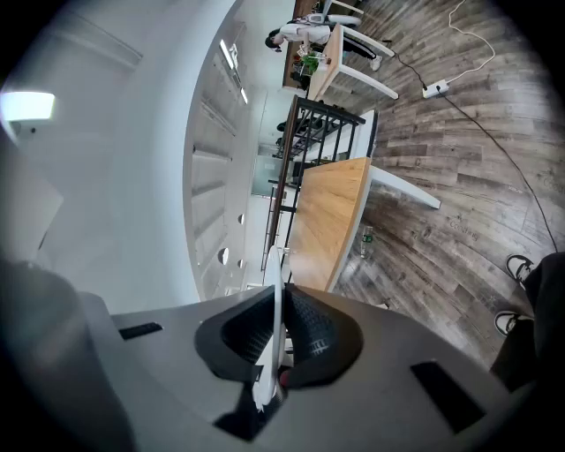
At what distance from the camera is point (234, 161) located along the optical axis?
5450mm

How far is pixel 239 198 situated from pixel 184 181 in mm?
4869

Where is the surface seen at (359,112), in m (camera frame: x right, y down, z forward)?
(1.120, -1.581, 1.454)

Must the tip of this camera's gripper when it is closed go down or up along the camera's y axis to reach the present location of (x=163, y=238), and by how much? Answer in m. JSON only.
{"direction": "down", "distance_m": 0.202}

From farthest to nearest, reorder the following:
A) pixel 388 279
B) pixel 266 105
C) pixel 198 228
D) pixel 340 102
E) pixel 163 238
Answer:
pixel 266 105 > pixel 198 228 > pixel 340 102 > pixel 163 238 > pixel 388 279

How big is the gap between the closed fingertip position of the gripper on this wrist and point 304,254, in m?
0.905

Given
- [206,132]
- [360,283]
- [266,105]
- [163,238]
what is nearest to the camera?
[360,283]

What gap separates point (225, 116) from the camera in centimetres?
385.9

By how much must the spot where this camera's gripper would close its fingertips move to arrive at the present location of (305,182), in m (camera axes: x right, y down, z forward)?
(0.221, -0.426, 1.139)

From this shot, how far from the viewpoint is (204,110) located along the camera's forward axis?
279.1cm

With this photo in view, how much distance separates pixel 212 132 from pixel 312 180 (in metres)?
4.555

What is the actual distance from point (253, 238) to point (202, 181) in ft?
13.264

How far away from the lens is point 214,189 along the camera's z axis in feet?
16.295

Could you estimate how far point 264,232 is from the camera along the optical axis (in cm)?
709.0

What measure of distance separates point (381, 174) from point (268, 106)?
6.526 meters

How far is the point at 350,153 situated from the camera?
148.7cm

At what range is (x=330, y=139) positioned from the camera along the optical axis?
88.81 inches

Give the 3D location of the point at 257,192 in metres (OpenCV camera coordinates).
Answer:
(-1.294, -1.463, 6.559)

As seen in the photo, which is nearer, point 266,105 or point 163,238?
point 163,238

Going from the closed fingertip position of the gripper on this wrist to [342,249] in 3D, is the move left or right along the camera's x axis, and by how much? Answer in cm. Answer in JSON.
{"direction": "right", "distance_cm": 25.3}

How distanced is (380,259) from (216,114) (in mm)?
5193

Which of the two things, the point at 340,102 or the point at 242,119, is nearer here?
the point at 340,102

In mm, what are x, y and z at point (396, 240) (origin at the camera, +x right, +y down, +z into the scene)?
(916, 159, 870)

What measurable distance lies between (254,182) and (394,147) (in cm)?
611.1

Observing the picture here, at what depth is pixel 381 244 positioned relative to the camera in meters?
1.018

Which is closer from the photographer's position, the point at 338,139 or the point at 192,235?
the point at 338,139

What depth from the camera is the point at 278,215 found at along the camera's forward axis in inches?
62.46
